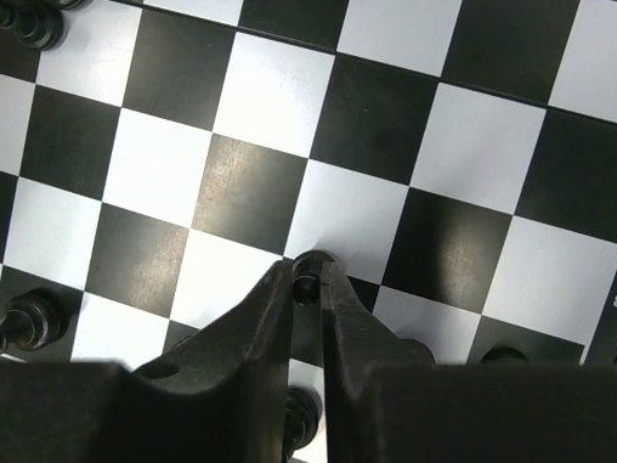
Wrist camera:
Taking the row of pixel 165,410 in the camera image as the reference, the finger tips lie above it.
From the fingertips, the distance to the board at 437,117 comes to 0.06 meters.
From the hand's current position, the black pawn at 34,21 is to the left.
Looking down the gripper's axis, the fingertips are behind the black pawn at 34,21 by 0.06 meters.
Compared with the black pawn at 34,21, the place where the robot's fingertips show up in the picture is lower.
